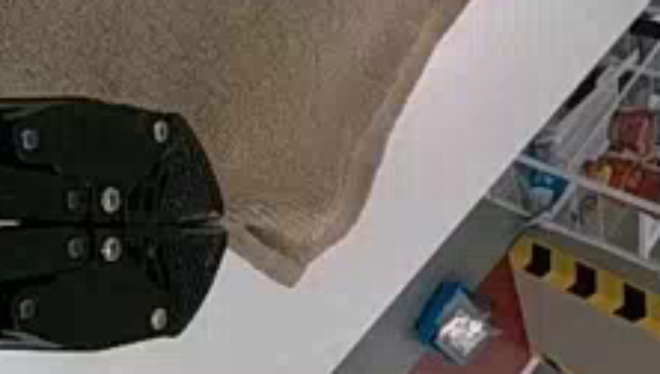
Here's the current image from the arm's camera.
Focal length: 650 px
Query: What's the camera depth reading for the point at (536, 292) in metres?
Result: around 2.4 m
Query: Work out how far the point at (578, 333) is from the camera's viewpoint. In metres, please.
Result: around 2.4 m
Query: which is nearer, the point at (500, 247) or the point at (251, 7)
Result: the point at (251, 7)
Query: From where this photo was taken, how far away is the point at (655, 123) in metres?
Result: around 1.6 m
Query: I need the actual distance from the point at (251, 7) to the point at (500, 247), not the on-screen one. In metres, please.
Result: around 2.1 m
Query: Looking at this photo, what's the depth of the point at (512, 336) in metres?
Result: around 2.7 m
